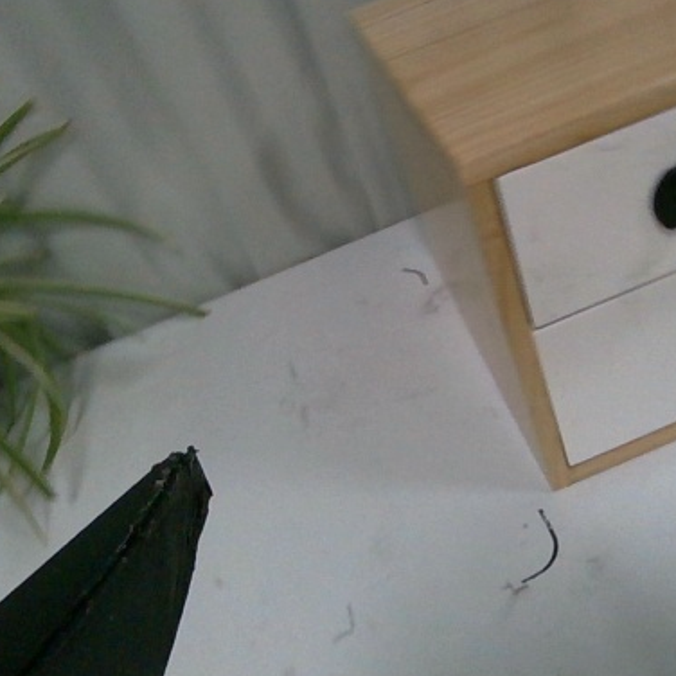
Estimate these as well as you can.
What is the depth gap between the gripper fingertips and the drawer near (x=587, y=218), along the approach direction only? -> I'd say 18.7 centimetres.
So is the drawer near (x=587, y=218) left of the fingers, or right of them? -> For the drawer near (x=587, y=218), it's right.
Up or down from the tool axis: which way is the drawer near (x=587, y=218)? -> It's down in the gripper's frame.
